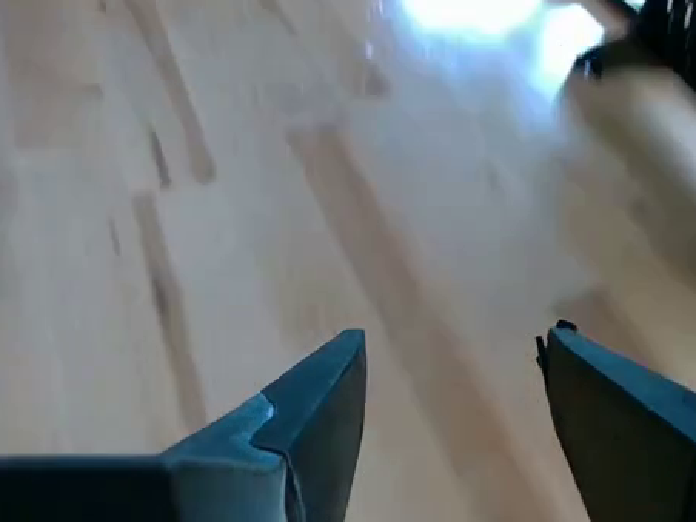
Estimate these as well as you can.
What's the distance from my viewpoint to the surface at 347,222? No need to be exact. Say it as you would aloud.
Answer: Twenty-six centimetres.
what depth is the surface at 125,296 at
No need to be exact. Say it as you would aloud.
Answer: Twenty-two centimetres.
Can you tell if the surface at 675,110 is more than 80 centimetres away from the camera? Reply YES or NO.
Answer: NO.
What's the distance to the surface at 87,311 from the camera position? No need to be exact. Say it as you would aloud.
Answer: Twenty-two centimetres.
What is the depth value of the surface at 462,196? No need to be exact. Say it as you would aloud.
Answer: Twenty-nine centimetres.
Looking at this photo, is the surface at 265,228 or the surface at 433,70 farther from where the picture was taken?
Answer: The surface at 433,70.
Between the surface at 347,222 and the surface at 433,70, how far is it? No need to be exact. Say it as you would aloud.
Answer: Seventeen centimetres.
